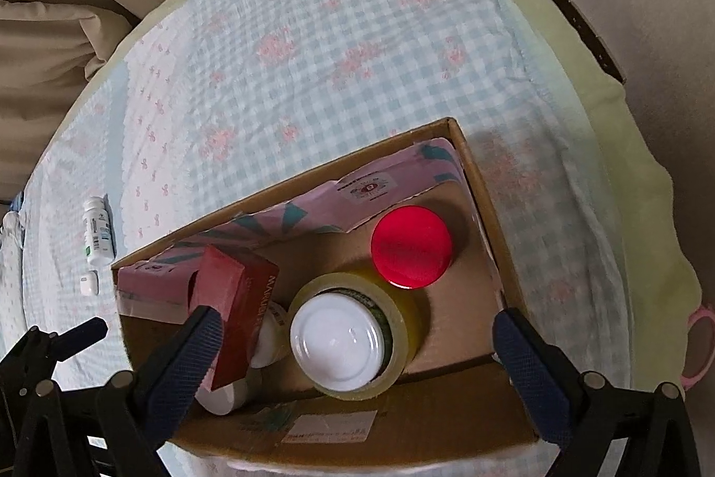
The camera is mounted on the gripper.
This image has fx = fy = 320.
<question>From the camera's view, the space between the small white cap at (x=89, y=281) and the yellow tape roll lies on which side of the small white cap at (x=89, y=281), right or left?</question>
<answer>right</answer>
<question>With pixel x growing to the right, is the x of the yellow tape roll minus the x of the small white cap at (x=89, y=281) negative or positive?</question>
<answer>positive</answer>
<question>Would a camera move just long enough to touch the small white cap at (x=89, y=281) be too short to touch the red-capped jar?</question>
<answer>no</answer>
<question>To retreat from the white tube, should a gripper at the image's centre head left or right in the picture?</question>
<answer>right</answer>
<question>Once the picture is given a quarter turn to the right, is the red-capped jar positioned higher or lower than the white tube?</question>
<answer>lower</answer>
